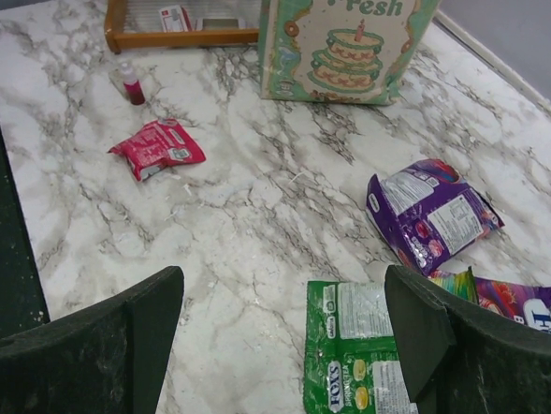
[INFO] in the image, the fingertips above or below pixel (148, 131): Below.
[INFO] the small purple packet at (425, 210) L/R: Right.
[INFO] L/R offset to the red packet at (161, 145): Left by 161 mm.
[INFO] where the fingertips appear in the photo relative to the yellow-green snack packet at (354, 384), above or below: Above.
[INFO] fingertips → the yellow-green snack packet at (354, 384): 224 mm.
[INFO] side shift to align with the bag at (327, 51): Right by 45 mm.
